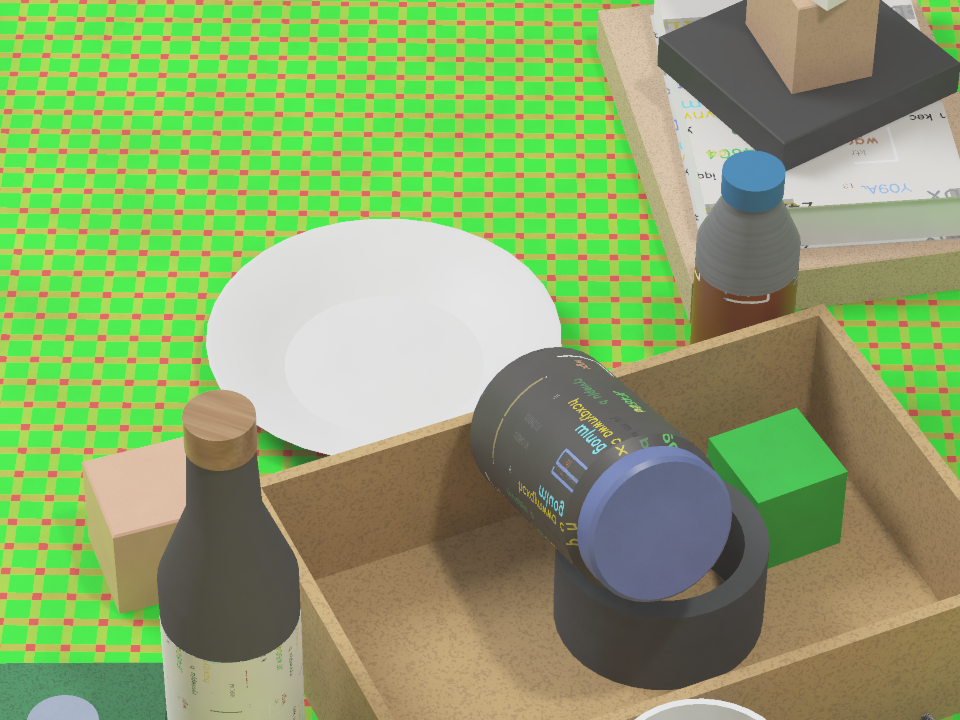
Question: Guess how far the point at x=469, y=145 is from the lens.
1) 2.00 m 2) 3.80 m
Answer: 1

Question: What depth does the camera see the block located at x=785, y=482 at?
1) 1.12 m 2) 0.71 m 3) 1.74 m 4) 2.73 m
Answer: 3

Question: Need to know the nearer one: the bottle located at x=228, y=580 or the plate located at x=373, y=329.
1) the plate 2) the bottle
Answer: 2

